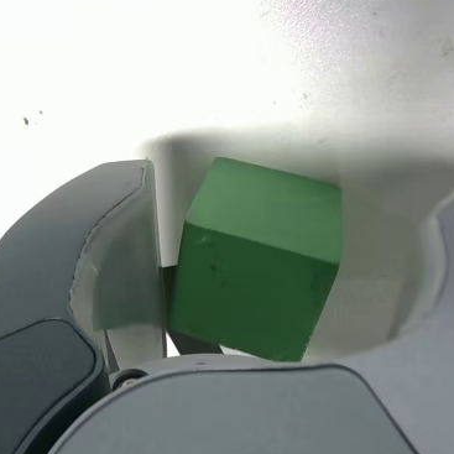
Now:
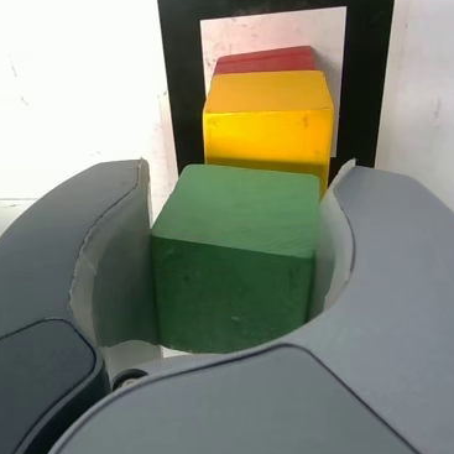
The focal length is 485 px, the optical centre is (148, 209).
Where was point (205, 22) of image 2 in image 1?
out of view
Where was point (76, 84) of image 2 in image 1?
out of view
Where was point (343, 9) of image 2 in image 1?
out of view
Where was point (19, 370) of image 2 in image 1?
on the gripper
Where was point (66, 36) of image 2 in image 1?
out of view
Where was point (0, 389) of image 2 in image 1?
on the gripper
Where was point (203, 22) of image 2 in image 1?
out of view
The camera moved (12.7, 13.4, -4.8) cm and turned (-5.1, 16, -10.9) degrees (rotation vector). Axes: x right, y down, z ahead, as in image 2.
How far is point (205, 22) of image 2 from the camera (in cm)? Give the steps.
In image 1: out of view, so can't triangulate
Depth ≈ 21.4 cm
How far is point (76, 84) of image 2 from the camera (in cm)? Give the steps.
In image 1: out of view, so can't triangulate
Depth ≈ 24.2 cm
